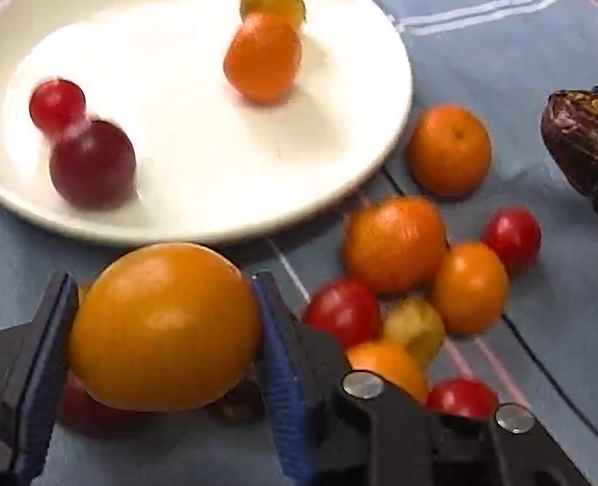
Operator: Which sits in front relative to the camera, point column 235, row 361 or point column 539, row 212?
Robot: point column 235, row 361
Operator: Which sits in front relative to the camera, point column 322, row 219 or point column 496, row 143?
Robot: point column 322, row 219
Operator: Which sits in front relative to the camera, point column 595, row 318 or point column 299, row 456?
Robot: point column 299, row 456
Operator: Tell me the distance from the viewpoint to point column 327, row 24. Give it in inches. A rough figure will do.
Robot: 12 inches
